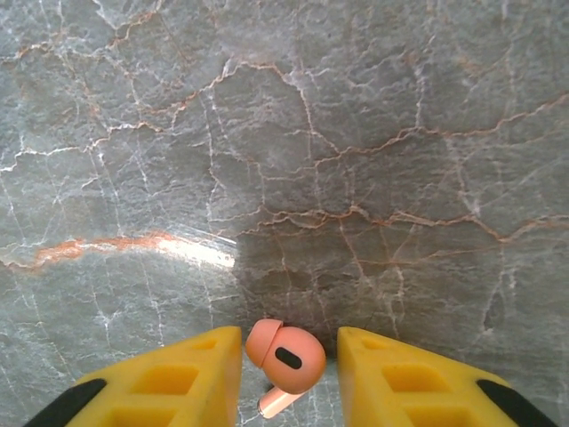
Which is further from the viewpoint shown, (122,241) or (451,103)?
(122,241)

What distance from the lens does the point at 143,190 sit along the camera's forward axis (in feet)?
0.309

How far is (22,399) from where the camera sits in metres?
0.133

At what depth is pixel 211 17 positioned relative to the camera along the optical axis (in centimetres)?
7.8

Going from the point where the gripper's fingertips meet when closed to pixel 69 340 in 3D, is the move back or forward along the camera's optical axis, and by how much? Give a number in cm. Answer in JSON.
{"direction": "forward", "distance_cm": 2.4}

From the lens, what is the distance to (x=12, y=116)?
0.098m

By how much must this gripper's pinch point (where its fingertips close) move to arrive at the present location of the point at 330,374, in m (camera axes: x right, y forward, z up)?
(0.011, 0.002, -0.010)

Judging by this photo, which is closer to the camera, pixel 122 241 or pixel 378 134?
pixel 378 134

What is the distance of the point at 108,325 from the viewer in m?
0.111

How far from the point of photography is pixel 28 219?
107 millimetres

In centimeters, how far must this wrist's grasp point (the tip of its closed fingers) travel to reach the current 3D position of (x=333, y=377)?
1.7

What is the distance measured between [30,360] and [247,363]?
3.38 inches

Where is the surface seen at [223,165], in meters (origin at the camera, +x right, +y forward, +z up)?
(-0.016, 0.087, 0.011)

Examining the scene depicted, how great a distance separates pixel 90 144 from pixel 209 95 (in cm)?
3.8

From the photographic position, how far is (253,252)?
9.1 cm

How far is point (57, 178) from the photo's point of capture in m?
0.100

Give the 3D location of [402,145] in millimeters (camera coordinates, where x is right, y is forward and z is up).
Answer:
(25, 75, 14)

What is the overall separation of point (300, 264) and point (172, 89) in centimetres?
5.4

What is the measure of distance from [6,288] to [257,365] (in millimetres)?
94

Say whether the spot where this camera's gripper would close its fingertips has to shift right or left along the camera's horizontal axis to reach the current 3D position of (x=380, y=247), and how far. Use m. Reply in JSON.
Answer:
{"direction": "right", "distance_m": 0.021}

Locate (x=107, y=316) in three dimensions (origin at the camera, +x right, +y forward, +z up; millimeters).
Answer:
(-58, 110, -34)

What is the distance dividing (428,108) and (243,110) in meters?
0.041

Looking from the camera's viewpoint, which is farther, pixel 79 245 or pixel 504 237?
pixel 79 245

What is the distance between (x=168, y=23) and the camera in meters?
0.080

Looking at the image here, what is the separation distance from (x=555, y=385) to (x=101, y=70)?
0.135 metres
